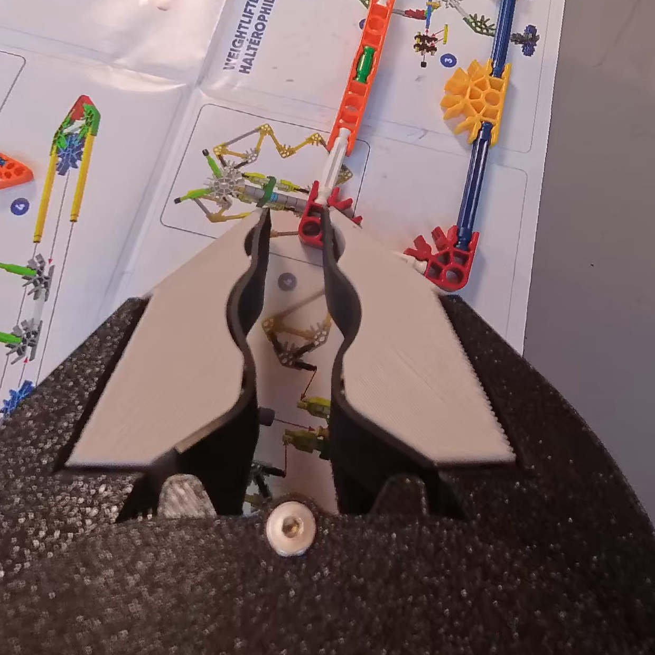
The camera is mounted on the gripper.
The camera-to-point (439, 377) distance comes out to 81 mm.
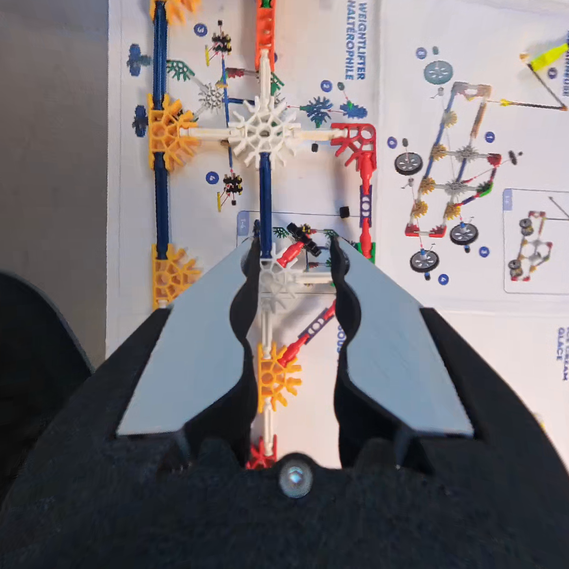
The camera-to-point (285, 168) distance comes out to 176 mm.
